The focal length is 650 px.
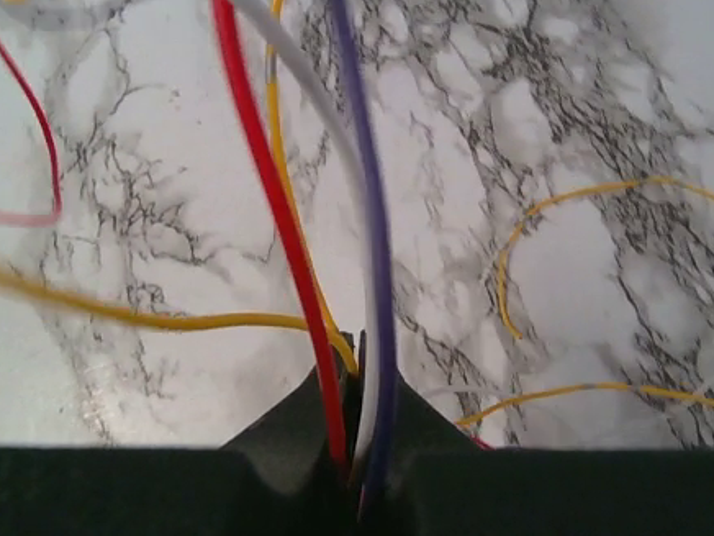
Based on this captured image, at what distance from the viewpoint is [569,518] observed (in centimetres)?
3.1

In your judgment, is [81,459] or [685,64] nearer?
[81,459]

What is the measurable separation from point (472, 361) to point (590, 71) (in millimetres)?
130

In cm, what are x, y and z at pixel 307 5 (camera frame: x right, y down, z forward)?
(-2.3, -12.0, 29.5)

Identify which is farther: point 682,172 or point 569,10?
point 569,10

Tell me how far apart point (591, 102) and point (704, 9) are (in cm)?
6.4

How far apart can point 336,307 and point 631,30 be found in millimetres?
169

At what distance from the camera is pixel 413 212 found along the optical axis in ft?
0.843

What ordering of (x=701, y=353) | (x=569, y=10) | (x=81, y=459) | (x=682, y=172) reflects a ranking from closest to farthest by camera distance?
(x=81, y=459) → (x=701, y=353) → (x=682, y=172) → (x=569, y=10)

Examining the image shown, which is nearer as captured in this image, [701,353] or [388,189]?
[701,353]

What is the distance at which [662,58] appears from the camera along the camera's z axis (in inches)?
10.22

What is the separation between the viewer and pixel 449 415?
0.758 feet

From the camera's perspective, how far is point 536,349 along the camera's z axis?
0.765 feet

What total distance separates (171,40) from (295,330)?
154 mm

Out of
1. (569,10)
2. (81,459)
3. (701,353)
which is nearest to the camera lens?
(81,459)

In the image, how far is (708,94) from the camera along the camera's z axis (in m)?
0.252

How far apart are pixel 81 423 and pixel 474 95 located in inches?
8.11

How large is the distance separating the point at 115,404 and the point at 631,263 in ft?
0.671

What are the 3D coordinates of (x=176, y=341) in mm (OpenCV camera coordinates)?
(-72, 29, 256)

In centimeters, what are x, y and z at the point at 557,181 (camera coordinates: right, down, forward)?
(7.9, -3.4, 25.1)

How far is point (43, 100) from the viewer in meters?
0.302

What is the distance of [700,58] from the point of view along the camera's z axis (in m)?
0.257

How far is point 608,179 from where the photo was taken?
0.813ft
